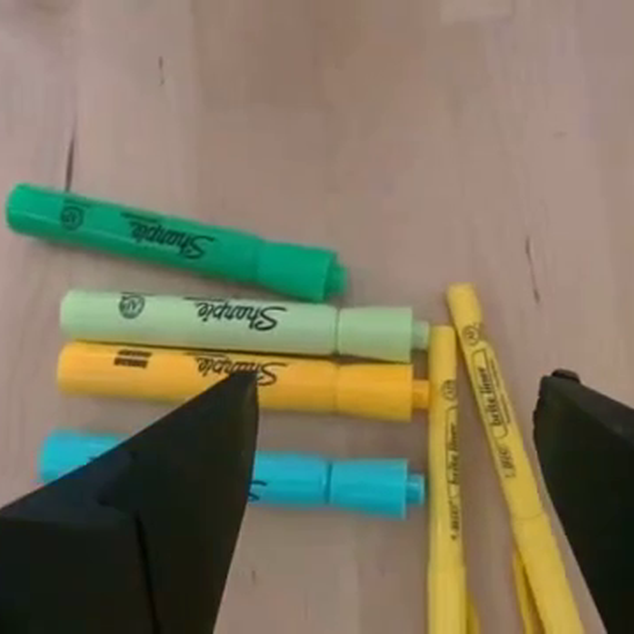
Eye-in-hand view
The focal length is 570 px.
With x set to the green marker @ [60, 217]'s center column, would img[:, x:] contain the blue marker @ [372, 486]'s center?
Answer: yes
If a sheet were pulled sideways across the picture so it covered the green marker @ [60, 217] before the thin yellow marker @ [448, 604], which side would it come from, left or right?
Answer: left
